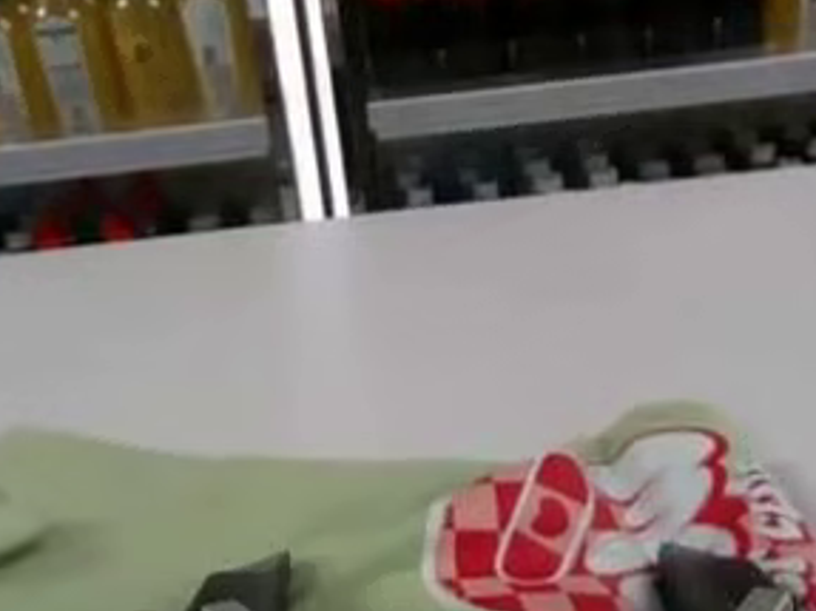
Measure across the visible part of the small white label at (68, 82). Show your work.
Real size ≈ 11.0 cm
Edges: (52, 19), (82, 131)
Size in the image = √((82 − 52)² + (131 − 19)²) = 116 px
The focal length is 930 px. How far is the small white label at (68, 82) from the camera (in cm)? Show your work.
Distance from the camera = focal length × real size / size in the image = 930 × 11.0 / 116 = 88.2 cm
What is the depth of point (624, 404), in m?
0.29
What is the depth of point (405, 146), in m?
1.22
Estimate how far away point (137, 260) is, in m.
0.44
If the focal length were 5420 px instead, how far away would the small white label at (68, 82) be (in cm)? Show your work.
Distance from the camera = focal length × real size / size in the image = 5420 × 11.0 / 116 = 514.0 cm
